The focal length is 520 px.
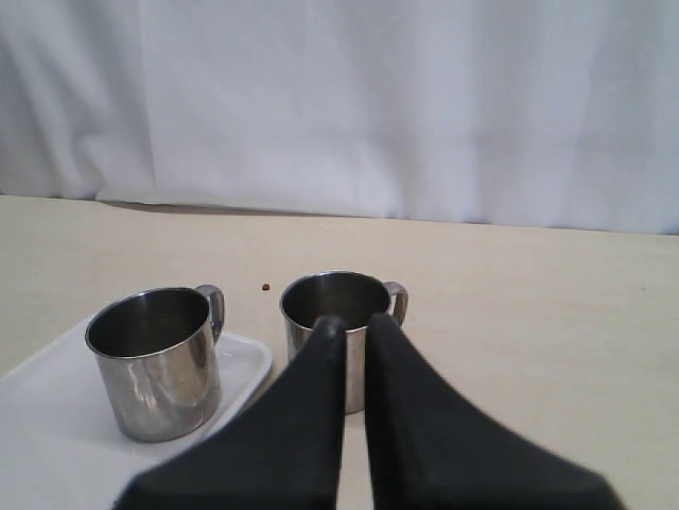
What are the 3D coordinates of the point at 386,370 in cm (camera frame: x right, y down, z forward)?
(0.8, 2.3, 8.9)

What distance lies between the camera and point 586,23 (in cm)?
59.0

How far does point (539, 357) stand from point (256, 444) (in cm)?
45.5

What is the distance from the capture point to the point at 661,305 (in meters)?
0.545

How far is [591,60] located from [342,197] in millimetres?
350

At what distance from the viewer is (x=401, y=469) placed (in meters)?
0.062

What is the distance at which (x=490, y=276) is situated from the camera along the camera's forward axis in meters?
0.602

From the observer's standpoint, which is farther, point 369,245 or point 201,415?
point 369,245

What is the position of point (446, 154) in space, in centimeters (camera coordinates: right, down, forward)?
(14.2, -10.5, 69.1)

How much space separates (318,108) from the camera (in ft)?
2.255

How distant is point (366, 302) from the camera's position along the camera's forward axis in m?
0.426

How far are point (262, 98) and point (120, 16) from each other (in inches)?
7.97

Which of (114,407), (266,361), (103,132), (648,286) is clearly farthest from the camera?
(103,132)

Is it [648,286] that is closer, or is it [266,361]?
[266,361]

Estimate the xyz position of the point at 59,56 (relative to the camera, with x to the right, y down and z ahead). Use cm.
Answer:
(-37.6, -23.9, 71.3)

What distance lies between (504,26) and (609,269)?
1.008 ft

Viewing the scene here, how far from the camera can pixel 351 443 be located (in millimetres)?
382

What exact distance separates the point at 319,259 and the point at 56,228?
38.7 centimetres

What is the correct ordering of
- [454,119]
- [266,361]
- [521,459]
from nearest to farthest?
[521,459] → [266,361] → [454,119]

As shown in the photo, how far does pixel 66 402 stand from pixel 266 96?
43.2cm

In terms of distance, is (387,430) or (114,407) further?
(114,407)

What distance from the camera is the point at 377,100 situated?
0.670 m

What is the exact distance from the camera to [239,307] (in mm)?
547
